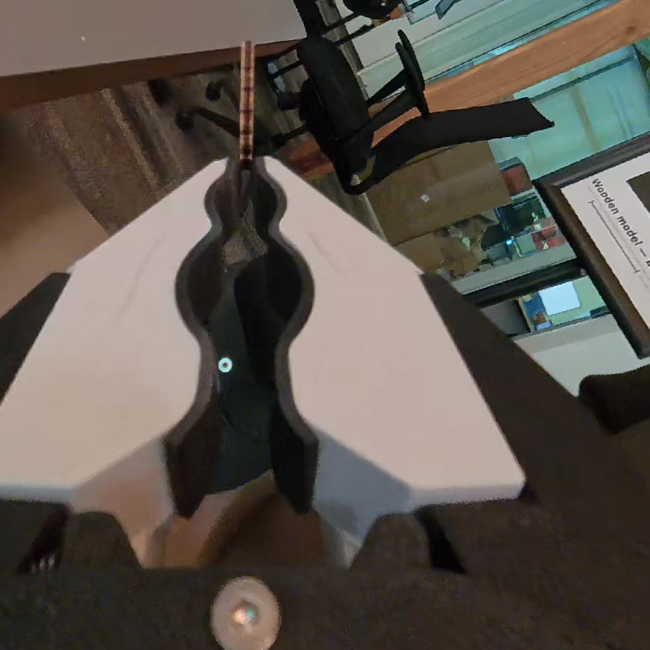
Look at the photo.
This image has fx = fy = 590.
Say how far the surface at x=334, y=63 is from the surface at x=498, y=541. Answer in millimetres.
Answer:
Around 2038 millimetres.
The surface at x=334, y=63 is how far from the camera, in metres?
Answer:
Close to 1.888 metres.
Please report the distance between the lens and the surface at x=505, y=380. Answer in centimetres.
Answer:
8.3 centimetres or so.
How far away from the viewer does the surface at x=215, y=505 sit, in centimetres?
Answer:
I'd estimate 27.5 centimetres.
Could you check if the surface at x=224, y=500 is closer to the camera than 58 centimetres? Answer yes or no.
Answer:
yes
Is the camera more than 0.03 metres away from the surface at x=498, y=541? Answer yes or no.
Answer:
yes
